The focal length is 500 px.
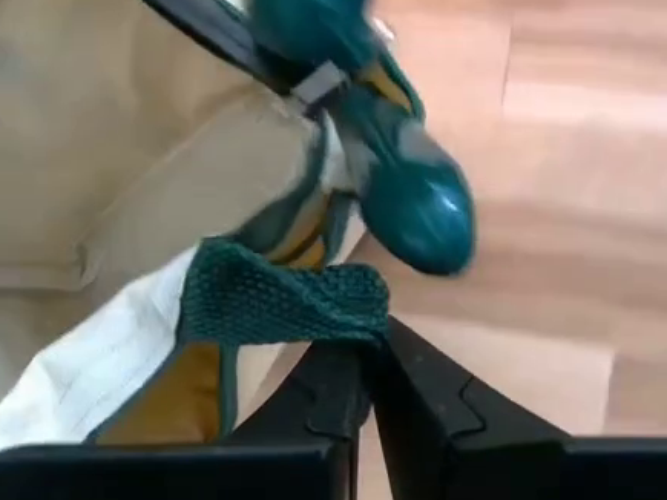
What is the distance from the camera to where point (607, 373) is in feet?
0.656

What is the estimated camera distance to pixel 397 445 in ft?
0.263

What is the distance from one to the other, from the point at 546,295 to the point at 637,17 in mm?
116

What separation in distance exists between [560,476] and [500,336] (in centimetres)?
18.4

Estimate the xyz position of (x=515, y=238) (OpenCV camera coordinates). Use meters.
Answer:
(0.077, -0.005, 0.210)

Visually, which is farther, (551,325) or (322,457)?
(551,325)

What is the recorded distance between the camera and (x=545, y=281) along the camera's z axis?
206 millimetres

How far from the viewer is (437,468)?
0.062 meters

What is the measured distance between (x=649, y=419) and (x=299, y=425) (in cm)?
19.2

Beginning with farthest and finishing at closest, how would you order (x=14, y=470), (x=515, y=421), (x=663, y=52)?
(x=663, y=52), (x=515, y=421), (x=14, y=470)

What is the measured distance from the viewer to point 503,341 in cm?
21.1

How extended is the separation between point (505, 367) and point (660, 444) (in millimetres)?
185

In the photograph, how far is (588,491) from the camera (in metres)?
0.036

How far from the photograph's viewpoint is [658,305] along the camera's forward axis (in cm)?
19.5

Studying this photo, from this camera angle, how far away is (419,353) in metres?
0.084

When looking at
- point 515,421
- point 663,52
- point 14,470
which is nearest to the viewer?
point 14,470

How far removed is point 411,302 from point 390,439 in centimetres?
14.0

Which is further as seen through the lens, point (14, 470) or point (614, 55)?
point (614, 55)

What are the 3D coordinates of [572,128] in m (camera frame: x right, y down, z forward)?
(0.098, -0.050, 0.203)

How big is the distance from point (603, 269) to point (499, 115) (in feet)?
0.249

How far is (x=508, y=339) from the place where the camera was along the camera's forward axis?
211mm

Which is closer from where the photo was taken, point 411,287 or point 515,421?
point 515,421

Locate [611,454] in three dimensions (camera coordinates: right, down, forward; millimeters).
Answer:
(20, 14, 35)
